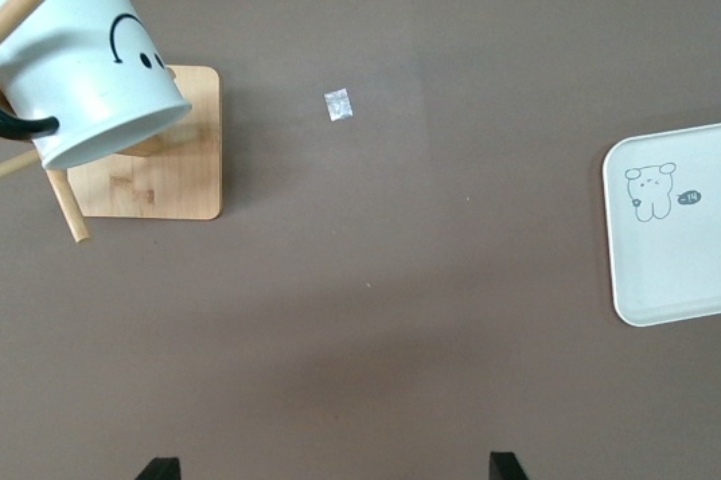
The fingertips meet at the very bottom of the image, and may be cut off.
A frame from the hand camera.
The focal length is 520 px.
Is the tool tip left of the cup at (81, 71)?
No.
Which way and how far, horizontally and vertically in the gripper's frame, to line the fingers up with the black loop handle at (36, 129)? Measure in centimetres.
16.1 left, 12.4 up
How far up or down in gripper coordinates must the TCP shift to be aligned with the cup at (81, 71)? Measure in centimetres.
15.5 up
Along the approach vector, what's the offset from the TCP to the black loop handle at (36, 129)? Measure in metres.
0.111
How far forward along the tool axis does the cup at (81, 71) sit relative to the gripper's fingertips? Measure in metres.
0.116
